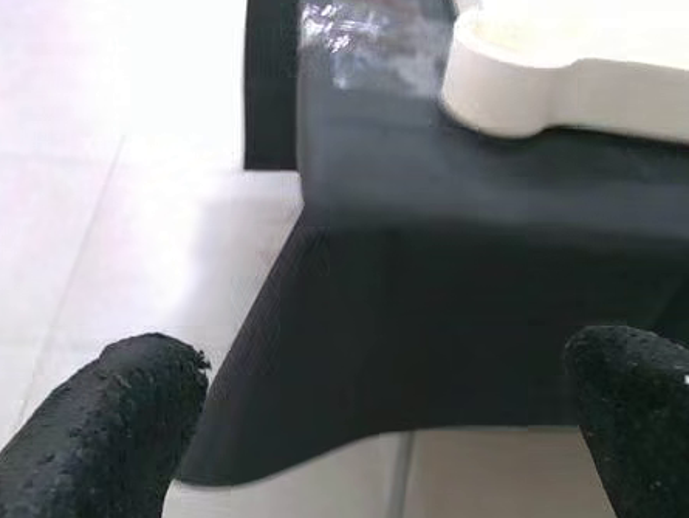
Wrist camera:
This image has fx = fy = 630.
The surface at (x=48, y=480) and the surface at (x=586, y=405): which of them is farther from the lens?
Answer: the surface at (x=586, y=405)
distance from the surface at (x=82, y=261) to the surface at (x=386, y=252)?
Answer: approx. 94.4 centimeters
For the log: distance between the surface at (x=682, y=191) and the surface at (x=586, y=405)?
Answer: approx. 19.6 centimeters
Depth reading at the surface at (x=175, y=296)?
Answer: approx. 102.7 centimeters
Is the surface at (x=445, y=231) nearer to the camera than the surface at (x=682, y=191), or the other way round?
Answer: the surface at (x=445, y=231)
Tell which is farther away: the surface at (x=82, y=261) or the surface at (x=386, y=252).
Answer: the surface at (x=82, y=261)
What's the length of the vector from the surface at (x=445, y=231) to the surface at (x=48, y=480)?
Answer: approx. 17.3 centimeters
